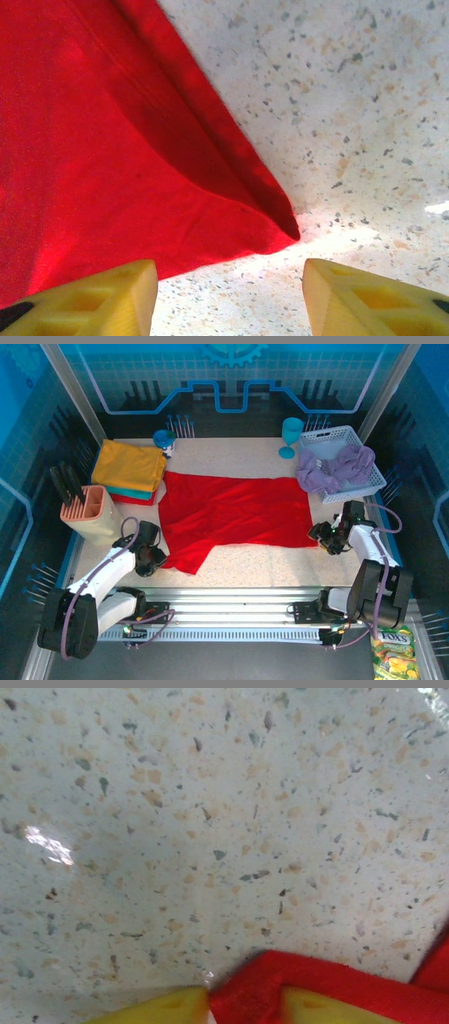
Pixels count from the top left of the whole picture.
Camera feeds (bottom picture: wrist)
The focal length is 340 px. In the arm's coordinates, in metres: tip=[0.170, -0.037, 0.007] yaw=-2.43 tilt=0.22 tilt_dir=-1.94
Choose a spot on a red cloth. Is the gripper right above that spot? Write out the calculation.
Red cloth: at (366, 984)
Where the gripper would land: (241, 1003)
Error right in the picture ≈ 0.034 m
Error up in the picture ≈ 0.005 m
Picture right, in the arm's axes = (cos(yaw), sin(yaw)) = (cos(-2.43), sin(-2.43)) = (-0.757, -0.653)
Picture up, in the arm's axes = (-sin(yaw), cos(yaw)) = (0.653, -0.757)
Move = error right × picture right + error up × picture up = 0.034 × (-0.757, -0.653) + 0.005 × (0.653, -0.757) = (-0.022, -0.026) m
New position = tip + move = (0.170, -0.037) + (-0.022, -0.026) = (0.148, -0.063) m
Distance to move = √((-0.022)² + (-0.026)²) = 0.034 m
Lined up (within 0.02 m)? 0.034 ≥ 0.02, so no
